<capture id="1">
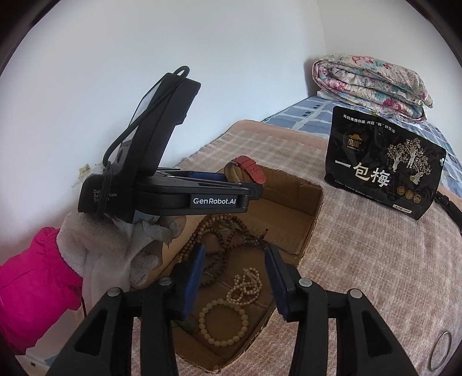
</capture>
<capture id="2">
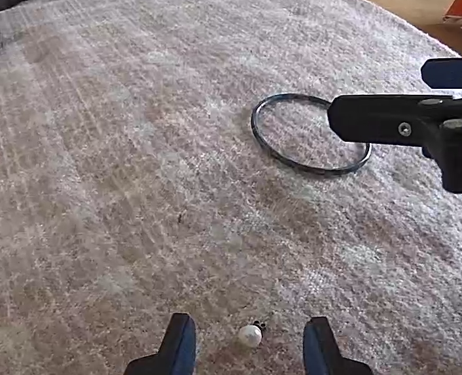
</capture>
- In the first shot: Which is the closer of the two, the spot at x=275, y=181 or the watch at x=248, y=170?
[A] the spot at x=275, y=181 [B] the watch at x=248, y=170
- [B]
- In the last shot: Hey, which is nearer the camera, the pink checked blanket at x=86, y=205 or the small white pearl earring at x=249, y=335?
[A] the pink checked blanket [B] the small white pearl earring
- [B]
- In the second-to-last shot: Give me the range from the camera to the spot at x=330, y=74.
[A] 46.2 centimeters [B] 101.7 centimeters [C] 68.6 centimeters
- [C]
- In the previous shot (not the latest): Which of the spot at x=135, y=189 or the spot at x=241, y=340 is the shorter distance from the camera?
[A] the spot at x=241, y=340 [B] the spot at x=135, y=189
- [B]
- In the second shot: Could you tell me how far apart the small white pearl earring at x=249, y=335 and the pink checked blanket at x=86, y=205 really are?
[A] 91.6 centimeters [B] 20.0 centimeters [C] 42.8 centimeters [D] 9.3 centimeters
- [D]
